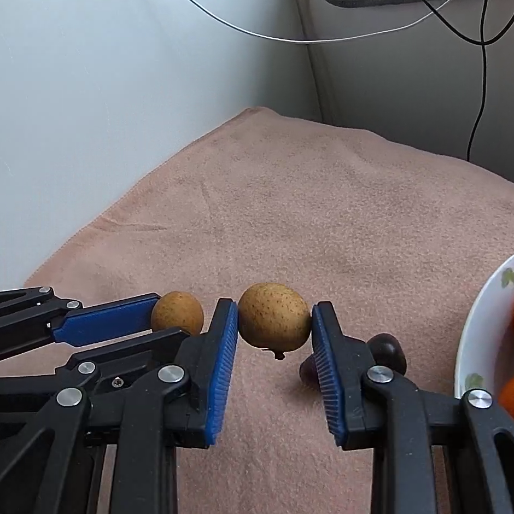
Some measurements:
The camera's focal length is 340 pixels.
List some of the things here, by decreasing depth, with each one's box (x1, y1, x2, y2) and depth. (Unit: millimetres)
- dark purple grape: [299, 355, 319, 390]; 166 mm
- dark purple grape: [367, 333, 407, 375]; 154 mm

